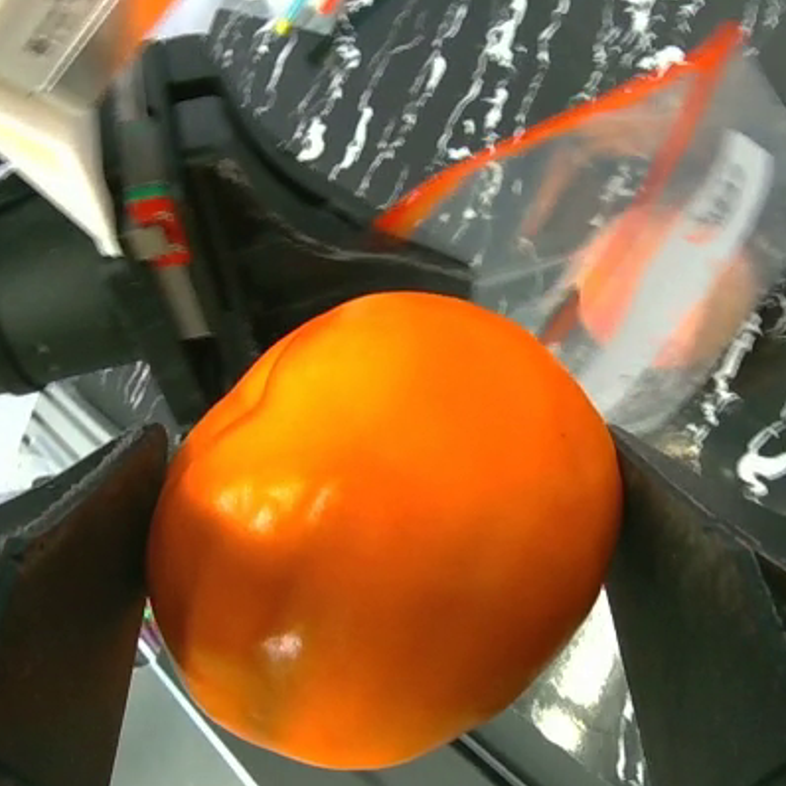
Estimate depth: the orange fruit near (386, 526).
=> It's roughly 100 mm from the lens.
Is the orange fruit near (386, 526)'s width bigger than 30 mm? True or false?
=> True.
